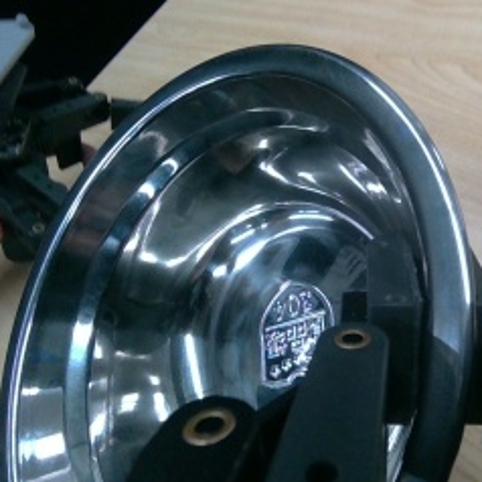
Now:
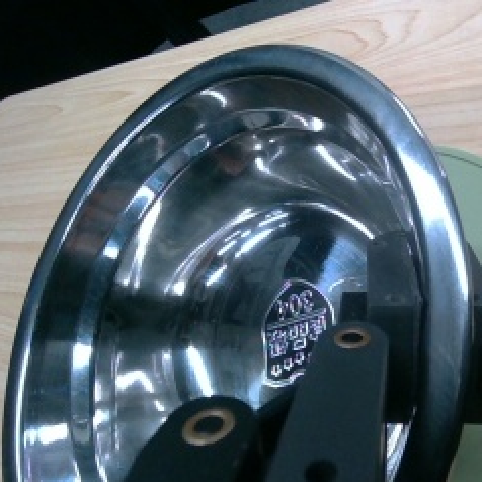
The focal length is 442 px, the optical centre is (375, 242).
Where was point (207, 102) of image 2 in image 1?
moved
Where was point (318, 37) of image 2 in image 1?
out of view
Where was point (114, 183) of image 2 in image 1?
moved
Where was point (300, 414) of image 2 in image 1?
on the gripper
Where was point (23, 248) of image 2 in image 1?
out of view
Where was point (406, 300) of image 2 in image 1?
on the gripper
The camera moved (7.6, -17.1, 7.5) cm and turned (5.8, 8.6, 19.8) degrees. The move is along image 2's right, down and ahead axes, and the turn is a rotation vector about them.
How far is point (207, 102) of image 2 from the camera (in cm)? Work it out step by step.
In image 1: it moved, so can't triangulate
Estimated depth ~ 15.3 cm
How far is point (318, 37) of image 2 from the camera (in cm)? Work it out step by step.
In image 1: out of view, so can't triangulate
Estimated depth ~ 25.6 cm
